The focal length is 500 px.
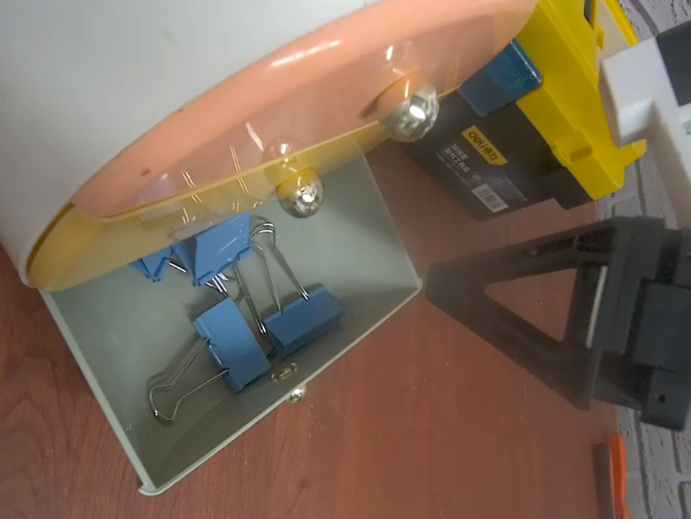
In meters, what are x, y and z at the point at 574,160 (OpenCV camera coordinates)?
(0.197, -0.077, 0.432)

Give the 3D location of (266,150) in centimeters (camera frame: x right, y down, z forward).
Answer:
(-2.5, -3.1, 16.1)

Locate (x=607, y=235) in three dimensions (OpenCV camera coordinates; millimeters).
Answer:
(119, -9, 226)

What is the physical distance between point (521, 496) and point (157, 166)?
535mm

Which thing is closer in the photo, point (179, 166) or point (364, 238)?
point (179, 166)

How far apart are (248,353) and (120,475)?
0.10 m

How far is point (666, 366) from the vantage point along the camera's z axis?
7.74 inches

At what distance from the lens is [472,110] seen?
17.17 inches

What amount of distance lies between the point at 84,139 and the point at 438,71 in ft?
0.41

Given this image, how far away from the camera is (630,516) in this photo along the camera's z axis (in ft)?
2.30

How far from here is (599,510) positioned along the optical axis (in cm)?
62.3

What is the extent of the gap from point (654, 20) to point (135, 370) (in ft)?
2.39

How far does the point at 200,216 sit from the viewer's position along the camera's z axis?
19.9 centimetres

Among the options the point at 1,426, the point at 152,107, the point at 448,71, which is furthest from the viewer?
the point at 1,426

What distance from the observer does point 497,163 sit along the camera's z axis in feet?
1.58

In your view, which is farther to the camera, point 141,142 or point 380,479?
point 380,479

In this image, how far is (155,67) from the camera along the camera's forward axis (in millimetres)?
117

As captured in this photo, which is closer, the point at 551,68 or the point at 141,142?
the point at 141,142

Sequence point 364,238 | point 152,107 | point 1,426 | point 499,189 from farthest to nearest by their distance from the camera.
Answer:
1. point 499,189
2. point 364,238
3. point 1,426
4. point 152,107

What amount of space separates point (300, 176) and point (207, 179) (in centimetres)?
8.6

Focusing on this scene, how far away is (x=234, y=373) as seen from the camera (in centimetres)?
30.5

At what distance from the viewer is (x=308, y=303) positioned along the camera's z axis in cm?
35.1
